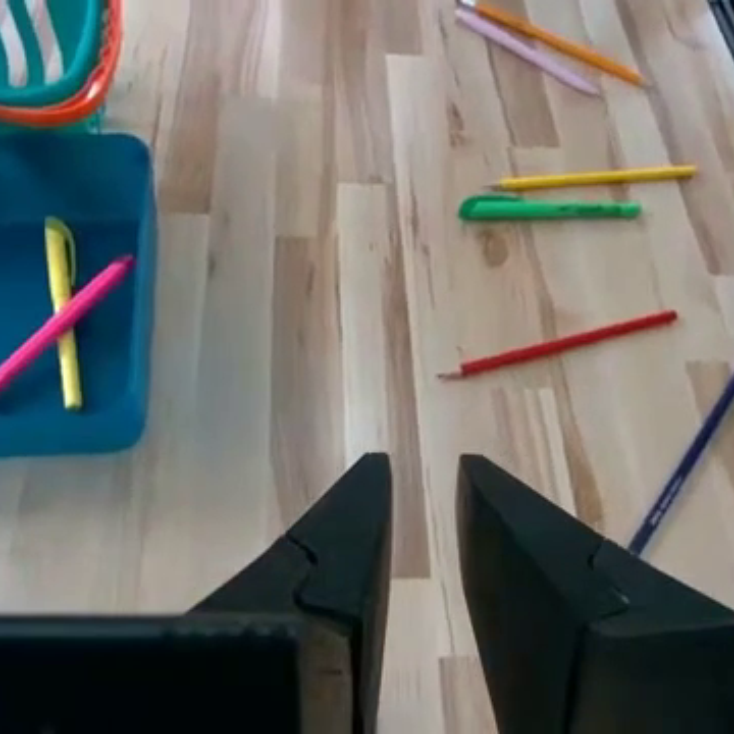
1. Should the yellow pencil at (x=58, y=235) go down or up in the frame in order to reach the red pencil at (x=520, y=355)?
down
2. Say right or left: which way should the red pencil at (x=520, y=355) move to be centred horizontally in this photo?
left
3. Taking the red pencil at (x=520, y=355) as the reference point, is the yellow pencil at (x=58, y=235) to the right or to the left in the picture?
left
